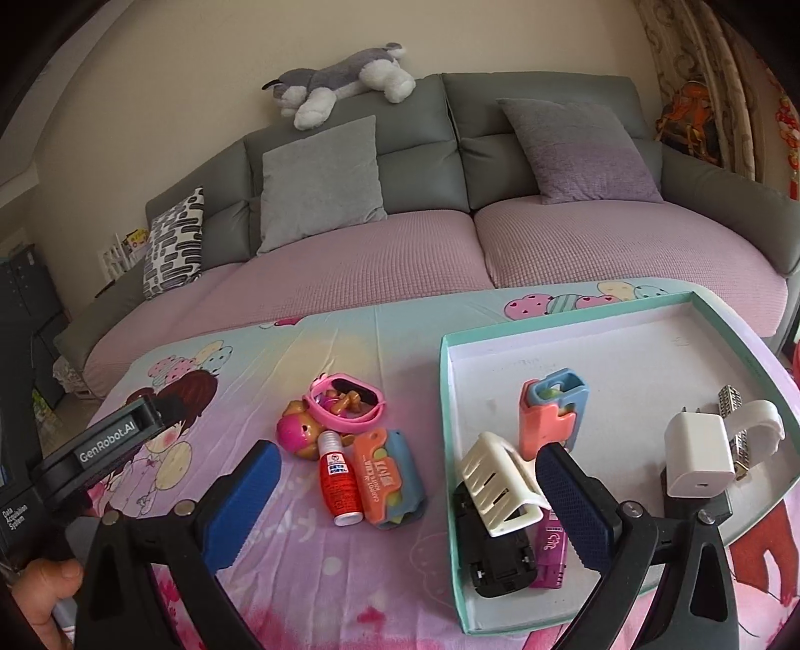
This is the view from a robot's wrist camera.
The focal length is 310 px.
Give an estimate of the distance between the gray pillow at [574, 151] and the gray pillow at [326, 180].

About 685 mm

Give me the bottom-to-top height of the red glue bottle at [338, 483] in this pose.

About 18 mm

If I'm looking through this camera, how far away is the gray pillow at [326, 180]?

About 750 mm

